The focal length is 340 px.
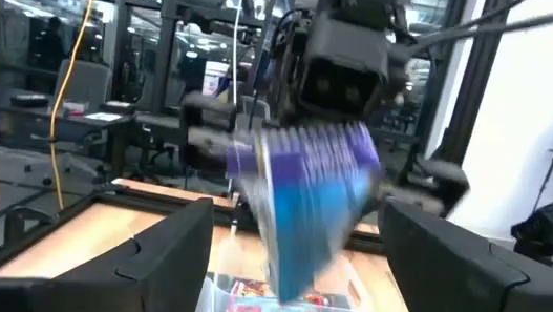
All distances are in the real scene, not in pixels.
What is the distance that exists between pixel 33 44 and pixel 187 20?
9.550 ft

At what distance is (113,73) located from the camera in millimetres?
3068

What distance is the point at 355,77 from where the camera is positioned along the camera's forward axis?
0.617ft

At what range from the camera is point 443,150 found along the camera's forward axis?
2.342 ft

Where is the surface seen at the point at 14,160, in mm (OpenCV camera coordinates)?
(-2339, 38, 2859)

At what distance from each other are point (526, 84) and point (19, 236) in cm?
380.7

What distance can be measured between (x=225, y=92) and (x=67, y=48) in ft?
8.60

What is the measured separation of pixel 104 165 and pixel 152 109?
2180mm

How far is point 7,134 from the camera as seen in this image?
2.91 m

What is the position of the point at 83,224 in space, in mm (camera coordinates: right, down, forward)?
(-362, 128, 612)

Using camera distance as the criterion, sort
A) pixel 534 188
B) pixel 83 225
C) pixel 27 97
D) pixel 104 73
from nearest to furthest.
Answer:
pixel 83 225
pixel 27 97
pixel 104 73
pixel 534 188

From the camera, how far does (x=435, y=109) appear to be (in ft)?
11.33

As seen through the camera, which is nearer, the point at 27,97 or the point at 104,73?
the point at 27,97

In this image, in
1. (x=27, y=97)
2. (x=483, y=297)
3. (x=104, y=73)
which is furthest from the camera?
(x=104, y=73)

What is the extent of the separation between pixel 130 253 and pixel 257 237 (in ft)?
2.17

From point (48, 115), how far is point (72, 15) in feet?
6.42

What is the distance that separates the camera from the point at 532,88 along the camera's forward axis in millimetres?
3152

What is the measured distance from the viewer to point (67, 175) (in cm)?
274.1

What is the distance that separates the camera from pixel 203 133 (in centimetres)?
22.5

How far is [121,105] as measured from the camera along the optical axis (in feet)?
7.32

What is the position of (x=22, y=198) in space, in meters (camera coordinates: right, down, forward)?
(-1.785, 0.295, 2.260)

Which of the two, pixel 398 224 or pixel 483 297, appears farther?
pixel 398 224

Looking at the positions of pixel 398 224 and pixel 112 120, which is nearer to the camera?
pixel 398 224
